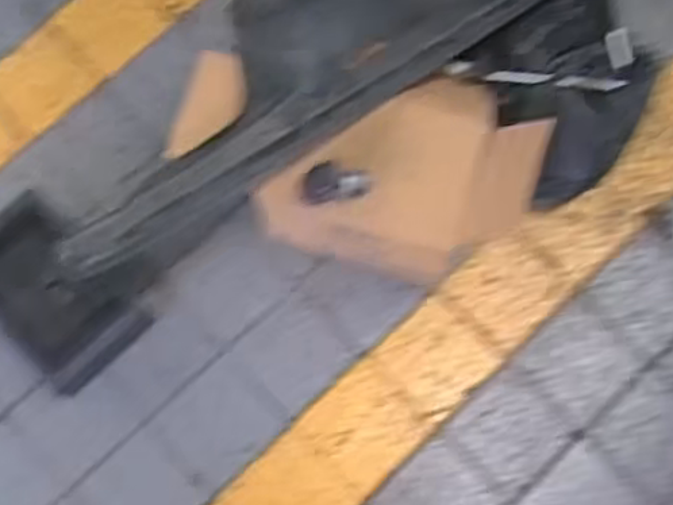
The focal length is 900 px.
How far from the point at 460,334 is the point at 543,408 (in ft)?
0.547

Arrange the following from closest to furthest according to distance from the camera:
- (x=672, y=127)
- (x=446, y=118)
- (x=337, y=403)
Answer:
(x=446, y=118), (x=337, y=403), (x=672, y=127)

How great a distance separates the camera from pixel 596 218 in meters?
1.450

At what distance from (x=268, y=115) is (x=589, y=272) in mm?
583

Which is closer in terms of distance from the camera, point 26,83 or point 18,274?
point 18,274

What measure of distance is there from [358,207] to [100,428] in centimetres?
50.9

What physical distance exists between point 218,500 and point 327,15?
0.728m

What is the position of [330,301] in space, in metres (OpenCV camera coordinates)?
(-0.010, 0.076, 1.374)

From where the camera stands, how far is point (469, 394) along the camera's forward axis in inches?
54.05

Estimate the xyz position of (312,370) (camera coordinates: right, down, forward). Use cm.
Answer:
(-3.6, 18.1, 137.3)

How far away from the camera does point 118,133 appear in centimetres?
142.9

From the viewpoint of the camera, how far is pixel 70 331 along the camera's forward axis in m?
1.322

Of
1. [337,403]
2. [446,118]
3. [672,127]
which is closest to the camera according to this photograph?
[446,118]

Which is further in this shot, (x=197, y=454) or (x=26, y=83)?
(x=26, y=83)

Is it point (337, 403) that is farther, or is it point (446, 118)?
point (337, 403)

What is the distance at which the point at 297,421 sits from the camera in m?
1.358

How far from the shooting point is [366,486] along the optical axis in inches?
52.40

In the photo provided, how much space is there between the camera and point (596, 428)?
1371mm

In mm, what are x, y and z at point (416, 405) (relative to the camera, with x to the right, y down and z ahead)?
(122, 233, 1367)

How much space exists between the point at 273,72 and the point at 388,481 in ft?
2.046

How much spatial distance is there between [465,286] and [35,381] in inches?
26.42

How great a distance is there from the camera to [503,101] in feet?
4.645

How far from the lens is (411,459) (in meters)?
1.347
